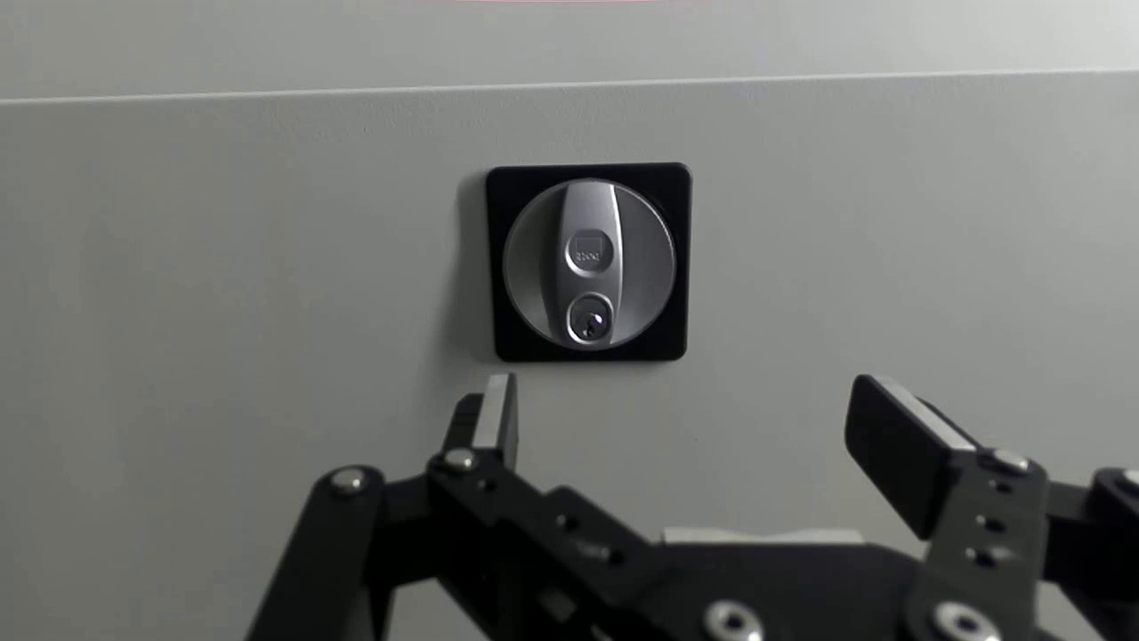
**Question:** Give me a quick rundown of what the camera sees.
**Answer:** A plain grey panel fills most of the view, with a round silver knob on a black square plate mounted on it. The knob has a vertical grip with a keyhole near its lower end. Black gripper fingers reach in from the bottom of the frame.

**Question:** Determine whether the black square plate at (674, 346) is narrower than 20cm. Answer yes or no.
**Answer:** Yes

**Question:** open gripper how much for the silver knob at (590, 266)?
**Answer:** Roughly 7.8cm.

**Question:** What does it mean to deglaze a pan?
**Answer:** Adding liquid to loosen browned bits

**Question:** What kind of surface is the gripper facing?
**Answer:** It's facing a flat, plain grey panel.

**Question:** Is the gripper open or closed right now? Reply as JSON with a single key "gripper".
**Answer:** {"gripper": "open"}

